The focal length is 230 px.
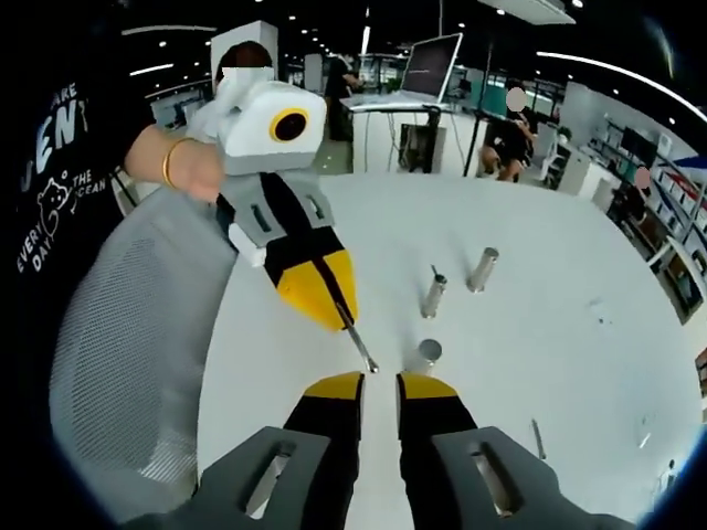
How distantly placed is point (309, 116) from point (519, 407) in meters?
0.322

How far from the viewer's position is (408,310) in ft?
0.881

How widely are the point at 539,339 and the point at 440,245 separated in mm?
206

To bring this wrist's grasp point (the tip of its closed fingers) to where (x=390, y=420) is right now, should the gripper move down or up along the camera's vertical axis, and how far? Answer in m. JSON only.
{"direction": "down", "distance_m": 0.078}

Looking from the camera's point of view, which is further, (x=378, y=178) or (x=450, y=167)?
(x=450, y=167)

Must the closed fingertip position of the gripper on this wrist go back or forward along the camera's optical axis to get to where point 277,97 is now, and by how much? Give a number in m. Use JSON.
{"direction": "back", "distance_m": 0.020}

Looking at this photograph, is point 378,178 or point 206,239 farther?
point 378,178

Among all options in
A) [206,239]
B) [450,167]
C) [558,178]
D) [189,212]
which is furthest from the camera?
[558,178]

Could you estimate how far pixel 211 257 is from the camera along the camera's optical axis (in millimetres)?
293

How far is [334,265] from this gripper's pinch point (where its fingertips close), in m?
0.074

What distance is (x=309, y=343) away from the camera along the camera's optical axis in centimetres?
23.7

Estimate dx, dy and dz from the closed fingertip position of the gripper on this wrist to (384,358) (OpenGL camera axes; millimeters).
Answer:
(13, -30, -102)

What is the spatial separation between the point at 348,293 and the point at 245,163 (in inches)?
4.49

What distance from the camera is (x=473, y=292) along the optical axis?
0.939ft

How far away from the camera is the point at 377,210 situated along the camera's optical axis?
417 mm

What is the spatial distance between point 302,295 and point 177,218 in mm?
269

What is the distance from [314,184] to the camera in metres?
0.177

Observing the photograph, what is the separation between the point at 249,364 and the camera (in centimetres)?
21.4

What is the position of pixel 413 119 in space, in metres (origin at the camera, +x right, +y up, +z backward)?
(0.365, 1.198, -1.581)

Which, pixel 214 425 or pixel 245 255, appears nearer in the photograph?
pixel 245 255

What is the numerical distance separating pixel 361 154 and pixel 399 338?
6.425ft

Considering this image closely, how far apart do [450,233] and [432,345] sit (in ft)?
0.831

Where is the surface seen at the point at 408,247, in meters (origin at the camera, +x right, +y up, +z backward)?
(0.060, 0.031, -0.347)

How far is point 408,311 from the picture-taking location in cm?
26.8

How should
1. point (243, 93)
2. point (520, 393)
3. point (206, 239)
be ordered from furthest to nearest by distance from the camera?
point (206, 239), point (520, 393), point (243, 93)

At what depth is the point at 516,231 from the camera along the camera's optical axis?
15.39 inches

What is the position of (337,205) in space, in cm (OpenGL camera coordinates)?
(-5.8, 11.9, -42.9)
